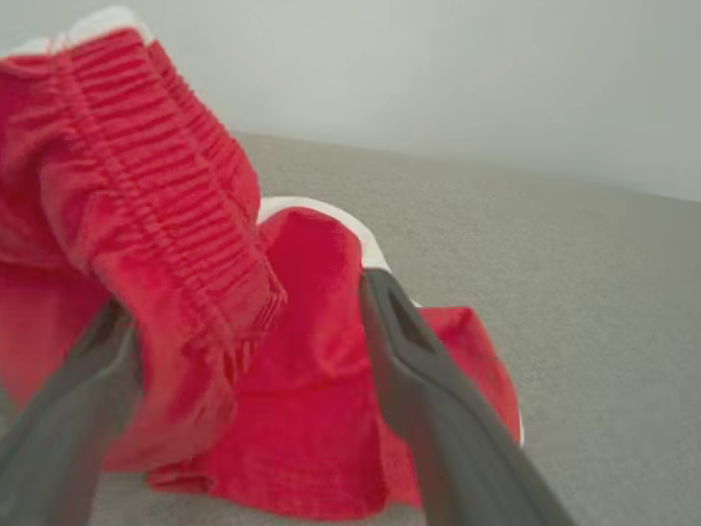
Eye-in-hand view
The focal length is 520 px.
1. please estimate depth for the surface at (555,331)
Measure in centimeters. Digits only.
26.5
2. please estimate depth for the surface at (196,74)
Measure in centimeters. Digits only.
41.7
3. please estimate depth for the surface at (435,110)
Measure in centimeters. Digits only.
53.4
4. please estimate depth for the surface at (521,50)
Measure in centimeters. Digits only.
52.6
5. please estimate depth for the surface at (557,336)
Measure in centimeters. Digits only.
26.2
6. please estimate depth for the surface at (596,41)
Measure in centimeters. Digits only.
56.0
